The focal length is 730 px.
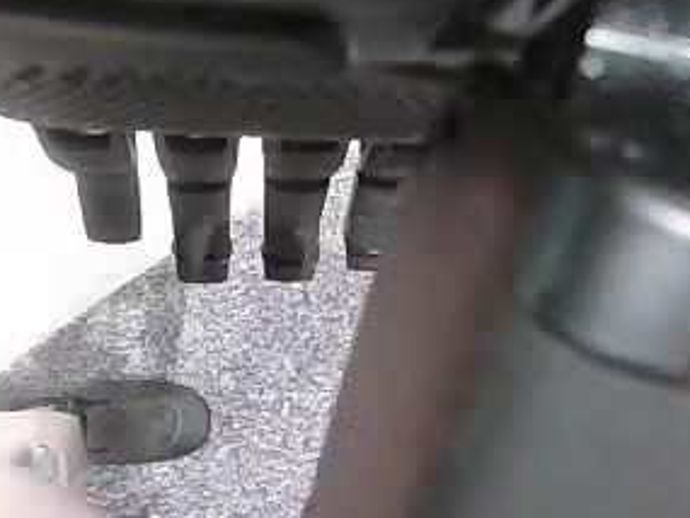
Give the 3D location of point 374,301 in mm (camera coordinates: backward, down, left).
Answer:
(-71, 4, -3)

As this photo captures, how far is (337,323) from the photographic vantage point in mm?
695

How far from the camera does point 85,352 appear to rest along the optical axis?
0.585 m

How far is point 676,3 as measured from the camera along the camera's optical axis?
0.058 metres

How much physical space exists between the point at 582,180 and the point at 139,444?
56.3 cm

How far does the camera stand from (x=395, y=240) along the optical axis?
7.0 cm

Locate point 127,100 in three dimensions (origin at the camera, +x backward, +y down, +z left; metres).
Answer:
(-0.075, -0.016, 0.023)

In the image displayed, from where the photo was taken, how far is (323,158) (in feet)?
0.510

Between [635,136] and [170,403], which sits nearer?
[635,136]

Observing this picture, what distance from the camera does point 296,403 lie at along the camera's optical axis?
63.9 centimetres

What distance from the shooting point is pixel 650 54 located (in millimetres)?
57

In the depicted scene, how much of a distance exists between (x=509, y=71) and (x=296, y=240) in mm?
120

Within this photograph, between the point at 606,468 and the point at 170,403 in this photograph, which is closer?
the point at 606,468

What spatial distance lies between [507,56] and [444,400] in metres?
0.027

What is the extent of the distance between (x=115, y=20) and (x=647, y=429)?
51 millimetres

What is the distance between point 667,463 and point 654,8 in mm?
32

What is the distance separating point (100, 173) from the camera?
16.2 centimetres

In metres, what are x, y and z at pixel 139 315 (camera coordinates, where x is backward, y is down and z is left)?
(-0.617, 0.049, 0.179)

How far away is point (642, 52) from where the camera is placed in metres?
0.057
